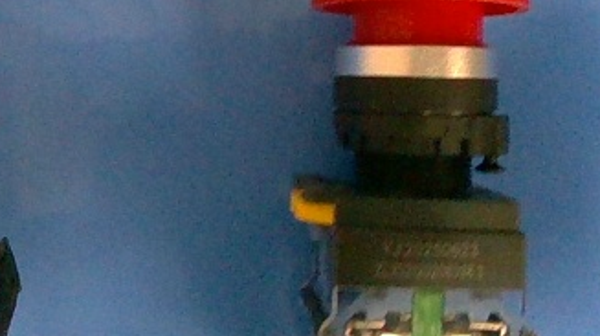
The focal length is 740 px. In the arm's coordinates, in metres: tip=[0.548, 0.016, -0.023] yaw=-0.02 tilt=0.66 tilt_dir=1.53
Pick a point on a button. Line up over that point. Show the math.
Button: at (419, 197)
Where the gripper would land: (267, 233)
Gap right in the image ≈ 0.022 m
Gap up in the image ≈ 0.008 m
Image right, in the arm's axes = (cos(yaw), sin(yaw)) = (cos(-0.02), sin(-0.02)) = (1.000, -0.020)
Image up, in the arm's axes = (-sin(yaw), cos(yaw)) = (0.020, 1.000)
Move = gap right * image right + gap up * image up = 0.022 * (1.000, -0.020) + 0.008 * (0.020, 1.000) = (0.022, 0.008) m
Target = tip + move = (0.548, 0.016) + (0.022, 0.008) = (0.570, 0.024) m
Length of the move = sqrt(0.022^2 + 0.008^2) = 0.023 m
Lined up before the move (within 0.02 m)? 0.023 >= 0.02, so no
